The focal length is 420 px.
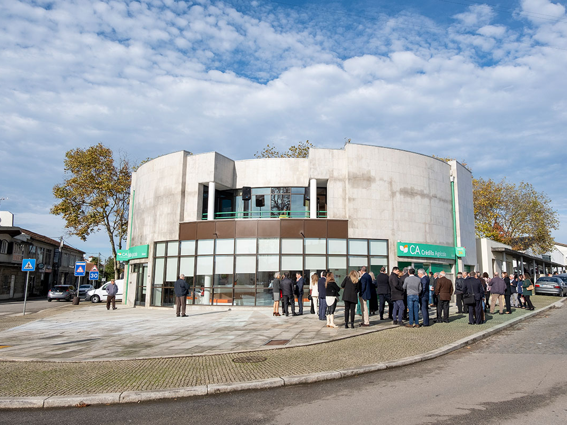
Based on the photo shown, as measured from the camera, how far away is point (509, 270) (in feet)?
126

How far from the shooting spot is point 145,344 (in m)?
10.9

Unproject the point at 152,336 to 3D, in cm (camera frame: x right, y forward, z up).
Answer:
(-383, 1246, -361)

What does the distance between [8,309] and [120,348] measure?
21478 millimetres

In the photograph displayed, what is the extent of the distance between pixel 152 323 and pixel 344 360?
32.9ft

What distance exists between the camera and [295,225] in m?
22.8

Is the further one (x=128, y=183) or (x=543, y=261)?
(x=543, y=261)

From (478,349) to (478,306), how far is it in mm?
4327

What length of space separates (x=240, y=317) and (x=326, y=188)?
419 inches

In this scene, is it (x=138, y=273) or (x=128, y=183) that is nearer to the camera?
(x=138, y=273)

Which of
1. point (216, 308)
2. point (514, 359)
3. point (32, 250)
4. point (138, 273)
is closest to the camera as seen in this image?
point (514, 359)

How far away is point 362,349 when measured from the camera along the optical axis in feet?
31.4

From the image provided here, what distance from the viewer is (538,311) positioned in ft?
57.4

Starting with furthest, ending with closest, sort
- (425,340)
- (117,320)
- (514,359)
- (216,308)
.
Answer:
1. (216,308)
2. (117,320)
3. (425,340)
4. (514,359)

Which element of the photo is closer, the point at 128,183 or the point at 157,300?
the point at 157,300

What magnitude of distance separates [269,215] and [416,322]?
43.1 ft

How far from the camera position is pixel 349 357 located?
28.5ft

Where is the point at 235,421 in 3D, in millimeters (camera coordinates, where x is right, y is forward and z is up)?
(-577, 5131, -2532)

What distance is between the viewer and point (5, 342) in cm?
1177

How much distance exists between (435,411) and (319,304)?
10.2 m

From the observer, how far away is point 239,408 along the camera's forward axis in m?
5.69

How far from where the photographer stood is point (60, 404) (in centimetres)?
608

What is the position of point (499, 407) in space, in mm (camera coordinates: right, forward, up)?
(2728, 5252, -2457)
